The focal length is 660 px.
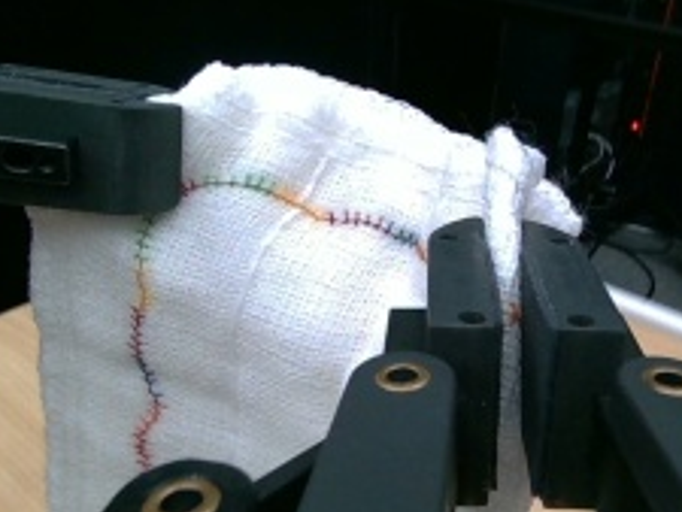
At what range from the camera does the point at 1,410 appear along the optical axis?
464 millimetres

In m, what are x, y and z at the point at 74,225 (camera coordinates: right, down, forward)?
(-0.057, -0.007, 0.154)

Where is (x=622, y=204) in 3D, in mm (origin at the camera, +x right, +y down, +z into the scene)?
(881, -162, 1955)

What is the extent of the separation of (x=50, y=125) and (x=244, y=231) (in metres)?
0.04

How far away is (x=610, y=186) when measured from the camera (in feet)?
6.22

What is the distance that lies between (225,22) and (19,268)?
0.59 metres

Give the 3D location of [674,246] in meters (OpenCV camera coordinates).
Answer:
(1.008, -0.028, 1.868)

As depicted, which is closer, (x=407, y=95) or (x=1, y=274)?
(x=1, y=274)

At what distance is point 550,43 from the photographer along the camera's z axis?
1451 millimetres

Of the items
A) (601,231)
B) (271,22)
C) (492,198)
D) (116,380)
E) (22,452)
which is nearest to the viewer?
(492,198)

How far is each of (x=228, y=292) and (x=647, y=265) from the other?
188.0 cm

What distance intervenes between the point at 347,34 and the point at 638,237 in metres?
1.08

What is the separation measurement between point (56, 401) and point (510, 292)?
0.12m

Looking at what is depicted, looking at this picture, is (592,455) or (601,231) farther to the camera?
(601,231)

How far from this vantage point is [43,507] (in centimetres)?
39.9

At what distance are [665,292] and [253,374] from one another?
1.76 metres

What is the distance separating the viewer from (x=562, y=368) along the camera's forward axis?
72 millimetres

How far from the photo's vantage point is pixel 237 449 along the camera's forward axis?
15.1 cm

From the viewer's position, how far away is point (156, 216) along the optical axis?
0.483 feet

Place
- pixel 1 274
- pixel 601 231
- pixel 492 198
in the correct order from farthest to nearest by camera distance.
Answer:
1. pixel 601 231
2. pixel 1 274
3. pixel 492 198

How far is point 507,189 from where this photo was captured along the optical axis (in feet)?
0.33

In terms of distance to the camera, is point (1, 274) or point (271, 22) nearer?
point (1, 274)

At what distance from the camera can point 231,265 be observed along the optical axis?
0.464 ft
